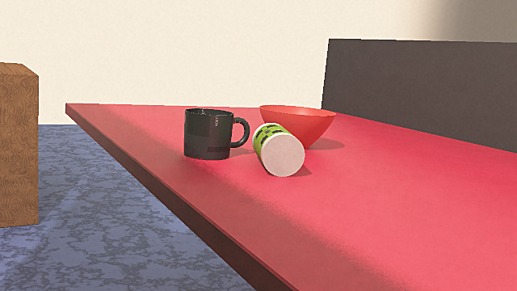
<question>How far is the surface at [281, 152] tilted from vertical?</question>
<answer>Roughly 0 deg</answer>
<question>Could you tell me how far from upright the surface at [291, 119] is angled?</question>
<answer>Roughly 20 deg</answer>
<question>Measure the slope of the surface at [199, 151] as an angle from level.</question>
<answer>Roughly 88 deg</answer>
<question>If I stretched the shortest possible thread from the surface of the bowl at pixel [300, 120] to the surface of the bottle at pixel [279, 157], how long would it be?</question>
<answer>Roughly 3.9 cm</answer>
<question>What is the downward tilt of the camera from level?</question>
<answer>Roughly 11 deg</answer>
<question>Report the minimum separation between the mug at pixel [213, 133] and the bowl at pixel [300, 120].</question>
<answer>Roughly 8.1 cm</answer>
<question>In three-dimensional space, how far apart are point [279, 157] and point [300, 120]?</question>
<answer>Roughly 19.3 cm</answer>
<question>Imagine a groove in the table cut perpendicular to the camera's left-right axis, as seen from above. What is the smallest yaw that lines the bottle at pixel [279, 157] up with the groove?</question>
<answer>Roughly 9 deg</answer>
